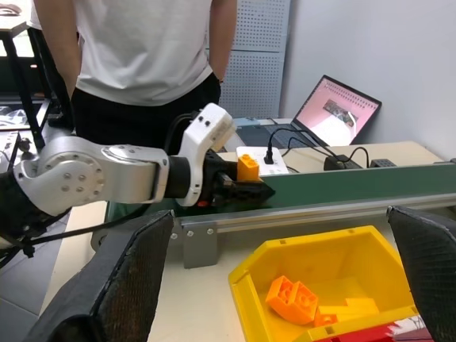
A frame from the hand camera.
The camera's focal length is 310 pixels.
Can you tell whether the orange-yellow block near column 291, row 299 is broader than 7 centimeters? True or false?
False.

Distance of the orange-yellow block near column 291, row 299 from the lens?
0.326 meters.

